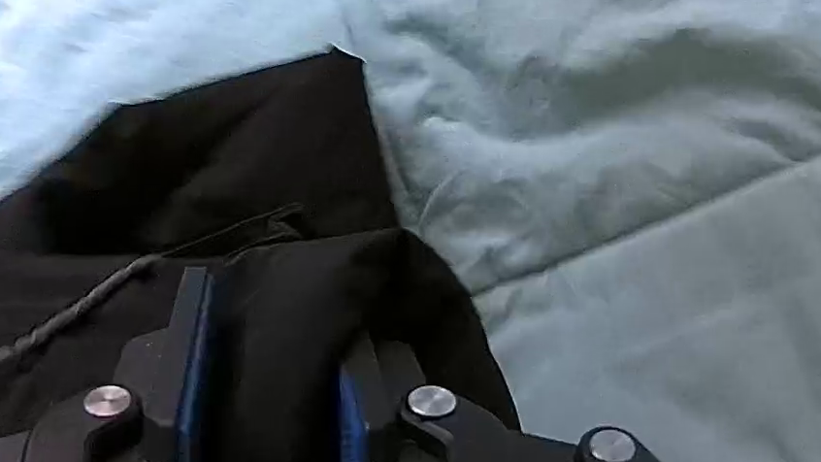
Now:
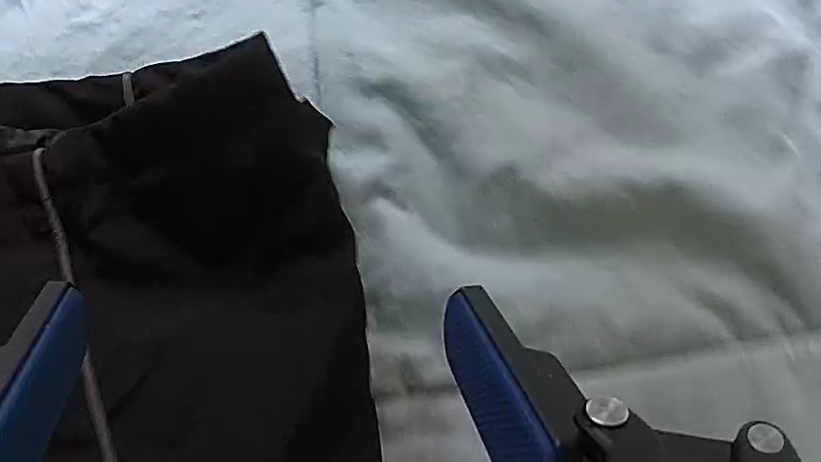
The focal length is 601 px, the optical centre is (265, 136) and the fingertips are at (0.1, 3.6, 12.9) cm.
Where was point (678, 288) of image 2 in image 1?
[718, 124]
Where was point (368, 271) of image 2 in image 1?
[435, 182]
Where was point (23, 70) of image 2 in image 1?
[97, 101]
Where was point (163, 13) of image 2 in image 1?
[207, 17]
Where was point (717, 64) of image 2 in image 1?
out of view
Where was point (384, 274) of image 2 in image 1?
[451, 181]
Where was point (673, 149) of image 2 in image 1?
[676, 2]
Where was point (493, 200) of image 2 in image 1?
[528, 91]
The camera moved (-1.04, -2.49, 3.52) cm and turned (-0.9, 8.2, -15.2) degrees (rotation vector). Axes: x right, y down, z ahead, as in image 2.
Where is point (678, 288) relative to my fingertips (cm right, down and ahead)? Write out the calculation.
Same point in image 1: (718, 124)
Lens distortion: too large to triangulate
Depth by eye ≈ 20.7 cm
Right of the camera ≈ 17.8 cm
Down from the camera ≈ 6.5 cm
From the fingertips = (right, down, depth) - fingertips = (17.8, 6.5, 20.7) - (0.1, 3.6, 12.9) = (17.7, 2.9, 7.8) cm
Would the fingertips close on that exact spot? no
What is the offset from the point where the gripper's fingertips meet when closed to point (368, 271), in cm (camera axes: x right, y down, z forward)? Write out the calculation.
Same point in image 1: (435, 182)
Lens distortion: small
Corrected for the turn = (435, 182) rotated by (0.9, -8.2, 15.2) degrees = (330, 202)
Shift in y = 202 - 271 = -69 px
Pixels from centre = 202 - 136 = 66 px
Depth = (focal length × move down - pixels from centre × move ahead) / shift = (601 × (-2.49) - 66 × 3.52) / (-69) = (-1496.49 - 232.32) / (-69) = -1728.81 / (-69) = 25.1 cm
Right of the camera ≈ 4.4 cm
Down from the camera ≈ 5.8 cm
From the fingertips = (right, down, depth) - fingertips = (4.4, 5.8, 25.1) - (0.1, 3.6, 12.9) = (4.3, 2.2, 12.2) cm
Would the fingertips close on that exact spot? no
